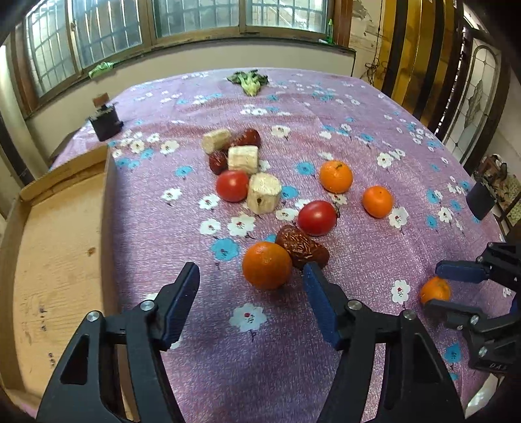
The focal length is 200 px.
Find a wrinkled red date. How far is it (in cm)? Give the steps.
Position in the image: (301, 247)
Edges: (276, 233), (324, 267)
Apparent size = √((324 − 276)² + (267 − 233)²) = 59 px
Actual size ≈ 4.4 cm
Depth = focal length × actual size ÷ apparent size = 200 × 4.4 ÷ 59 = 14.9 cm
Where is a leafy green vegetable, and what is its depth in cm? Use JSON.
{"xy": [249, 81], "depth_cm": 38.4}
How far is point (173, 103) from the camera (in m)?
0.369
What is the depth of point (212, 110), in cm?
32.5
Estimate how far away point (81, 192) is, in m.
0.202
